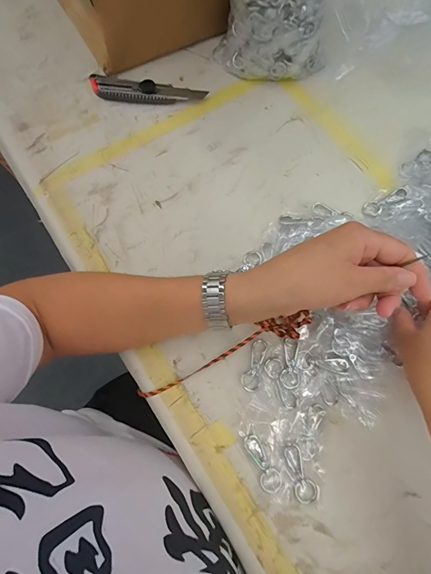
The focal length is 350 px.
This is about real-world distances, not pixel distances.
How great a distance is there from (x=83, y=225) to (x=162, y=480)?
0.31 meters

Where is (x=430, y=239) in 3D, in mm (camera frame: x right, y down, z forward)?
(257, -57, 413)

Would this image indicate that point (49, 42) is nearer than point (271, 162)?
No

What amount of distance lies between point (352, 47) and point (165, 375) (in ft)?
1.60

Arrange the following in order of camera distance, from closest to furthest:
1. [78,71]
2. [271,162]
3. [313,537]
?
[313,537] → [271,162] → [78,71]

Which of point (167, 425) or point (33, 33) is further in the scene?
point (33, 33)

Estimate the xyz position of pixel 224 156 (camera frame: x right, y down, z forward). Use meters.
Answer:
(0.013, -0.181, 0.481)

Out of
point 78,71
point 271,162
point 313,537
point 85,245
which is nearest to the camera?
point 313,537

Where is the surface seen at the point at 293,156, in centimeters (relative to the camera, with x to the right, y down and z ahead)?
(10.8, -18.1, 48.2)

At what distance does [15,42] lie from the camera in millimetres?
550

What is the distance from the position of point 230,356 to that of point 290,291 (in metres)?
0.12

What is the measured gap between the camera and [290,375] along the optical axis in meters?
0.38

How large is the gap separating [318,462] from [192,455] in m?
0.13

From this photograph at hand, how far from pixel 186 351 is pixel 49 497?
20.8cm

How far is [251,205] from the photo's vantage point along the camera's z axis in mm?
454

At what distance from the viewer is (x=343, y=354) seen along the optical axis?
383 millimetres

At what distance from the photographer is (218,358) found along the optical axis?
38.5 centimetres

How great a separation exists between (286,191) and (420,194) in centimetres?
16.8

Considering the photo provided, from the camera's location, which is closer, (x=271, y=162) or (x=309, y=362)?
(x=309, y=362)

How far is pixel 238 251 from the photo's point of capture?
0.44 m

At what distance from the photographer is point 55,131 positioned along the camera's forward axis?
0.49 metres

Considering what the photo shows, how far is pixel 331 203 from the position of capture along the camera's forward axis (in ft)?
1.51

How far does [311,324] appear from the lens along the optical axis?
398 millimetres
